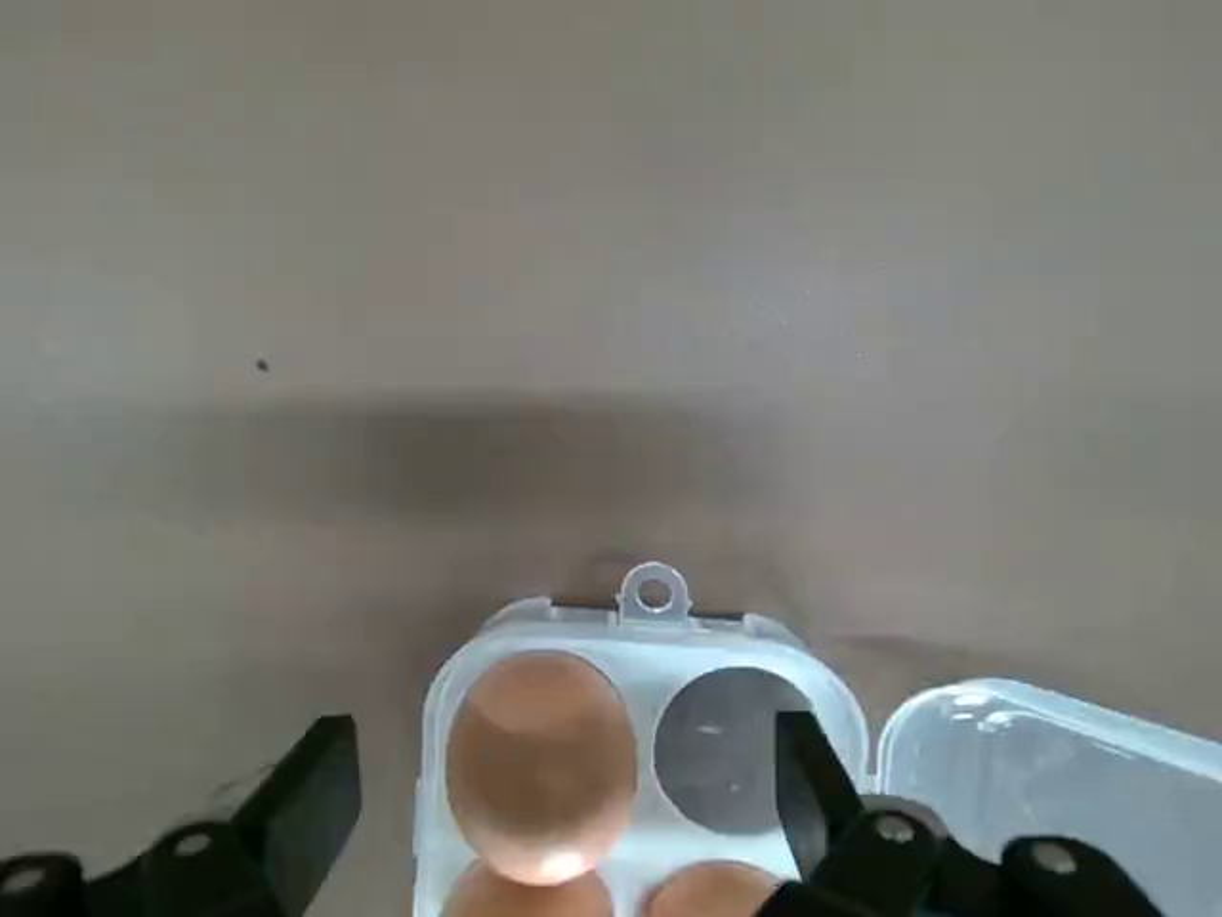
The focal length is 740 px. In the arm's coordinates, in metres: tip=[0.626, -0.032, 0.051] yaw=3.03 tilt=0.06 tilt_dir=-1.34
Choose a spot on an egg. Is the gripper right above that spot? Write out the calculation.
Egg: pixel (537, 767)
Where the gripper would land: (574, 711)
Offset right in the picture ≈ -0.008 m
Offset up in the picture ≈ -0.009 m
Picture right, in the arm's axes = (cos(yaw), sin(yaw)) = (cos(3.03), sin(3.03)) = (-0.994, 0.111)
Picture up, in the arm's axes = (-sin(yaw), cos(yaw)) = (-0.111, -0.994)
Move = offset right × picture right + offset up × picture up = -0.008 × (-0.994, 0.111) + (-0.009) × (-0.111, -0.994) = (0.009, 0.008) m
Target = tip + move = (0.626, -0.032) + (0.009, 0.008) = (0.635, -0.024) m
Distance to move = √(0.009² + 0.008²) = 0.012 m
Lined up (within 0.02 m)? 0.012 < 0.02, so yes
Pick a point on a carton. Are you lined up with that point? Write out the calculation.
Carton: pixel (640, 767)
Where the gripper would land: (574, 711)
Offset right in the picture ≈ 0.014 m
Offset up in the picture ≈ -0.020 m
Picture right, in the arm's axes = (cos(yaw), sin(yaw)) = (cos(3.03), sin(3.03)) = (-0.994, 0.111)
Picture up, in the arm's axes = (-sin(yaw), cos(yaw)) = (-0.111, -0.994)
Move = offset right × picture right + offset up × picture up = 0.014 × (-0.994, 0.111) + (-0.020) × (-0.111, -0.994) = (-0.012, 0.021) m
Target = tip + move = (0.626, -0.032) + (-0.012, 0.021) = (0.614, -0.011) m
Distance to move = √((-0.012)² + 0.021²) = 0.024 m
Lined up (within 0.02 m)? 0.024 ≥ 0.02, so no
